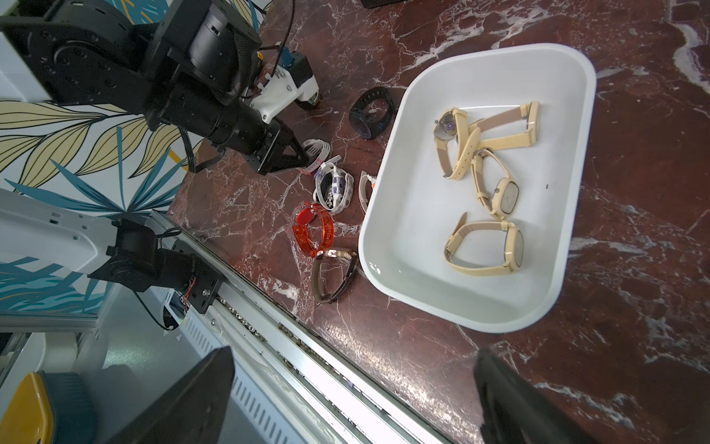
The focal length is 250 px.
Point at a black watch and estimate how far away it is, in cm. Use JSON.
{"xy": [368, 127], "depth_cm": 34.7}
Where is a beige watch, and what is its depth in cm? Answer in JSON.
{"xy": [514, 236], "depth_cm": 22.2}
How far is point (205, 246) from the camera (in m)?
0.51
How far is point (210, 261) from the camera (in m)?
0.48
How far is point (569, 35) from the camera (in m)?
0.28
